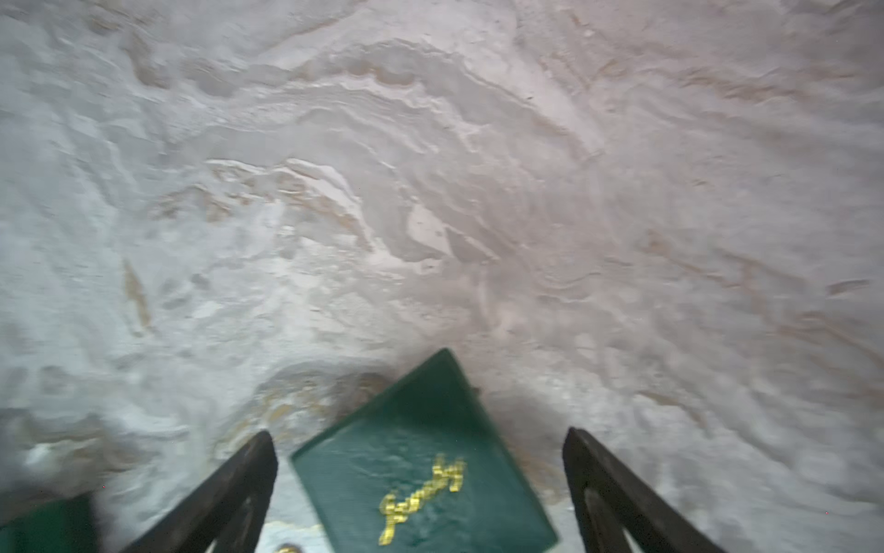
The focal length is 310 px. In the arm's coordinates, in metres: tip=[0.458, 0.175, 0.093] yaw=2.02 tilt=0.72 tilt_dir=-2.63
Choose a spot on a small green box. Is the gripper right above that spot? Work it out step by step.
Small green box: pixel (425, 425)
Where the gripper would land: (431, 420)
Gap right in the image ≈ -0.003 m
Gap up in the image ≈ -0.002 m
Image right, in the arm's axes = (cos(yaw), sin(yaw)) = (cos(2.02), sin(2.02)) = (-0.434, 0.901)
Image up, in the arm's axes = (-sin(yaw), cos(yaw)) = (-0.901, -0.434)
Move = gap right × image right + gap up × image up = -0.003 × (-0.434, 0.901) + (-0.002) × (-0.901, -0.434) = (0.003, -0.002) m
New position = tip + move = (0.458, 0.175) + (0.003, -0.002) = (0.461, 0.173) m
Distance to move = √(0.003² + (-0.002)²) = 0.004 m
Lined up (within 0.02 m)? 0.004 < 0.02, so yes
